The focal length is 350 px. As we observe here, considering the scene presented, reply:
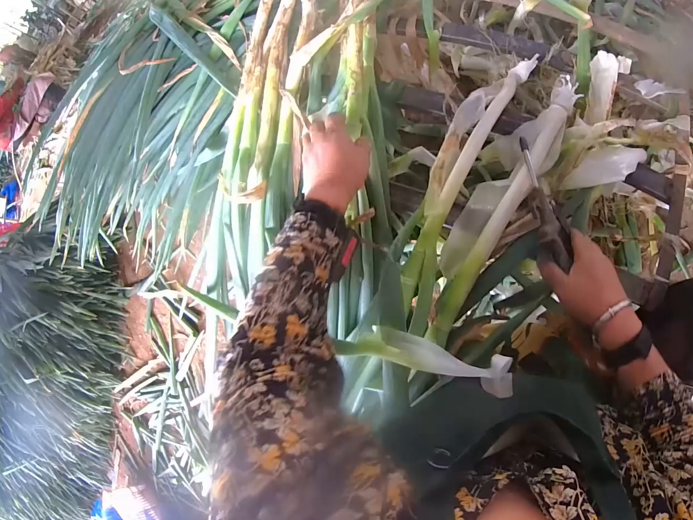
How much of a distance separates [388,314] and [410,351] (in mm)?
63

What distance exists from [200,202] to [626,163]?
0.752 metres

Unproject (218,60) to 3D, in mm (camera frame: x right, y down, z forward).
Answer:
(-264, -393, 579)

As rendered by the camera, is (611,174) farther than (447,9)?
No

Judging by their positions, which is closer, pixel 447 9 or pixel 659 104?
pixel 659 104

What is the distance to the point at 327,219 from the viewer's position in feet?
1.220

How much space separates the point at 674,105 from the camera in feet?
1.181

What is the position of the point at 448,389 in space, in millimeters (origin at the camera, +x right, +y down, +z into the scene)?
(111, 144, 358)

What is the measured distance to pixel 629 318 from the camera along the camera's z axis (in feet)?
0.931

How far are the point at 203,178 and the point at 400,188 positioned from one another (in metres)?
0.393

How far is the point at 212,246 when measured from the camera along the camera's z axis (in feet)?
2.083

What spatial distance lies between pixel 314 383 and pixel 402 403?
12.1cm

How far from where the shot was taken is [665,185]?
0.362 meters

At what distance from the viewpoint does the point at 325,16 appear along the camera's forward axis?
1.756 ft

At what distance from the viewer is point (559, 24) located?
2.446ft

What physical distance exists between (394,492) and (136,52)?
0.844 meters

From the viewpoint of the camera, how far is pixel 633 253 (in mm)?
608

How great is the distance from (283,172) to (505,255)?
1.234 ft

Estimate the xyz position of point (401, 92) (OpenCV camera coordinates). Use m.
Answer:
(0.086, -0.285, 0.541)

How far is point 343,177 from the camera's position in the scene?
0.393 m
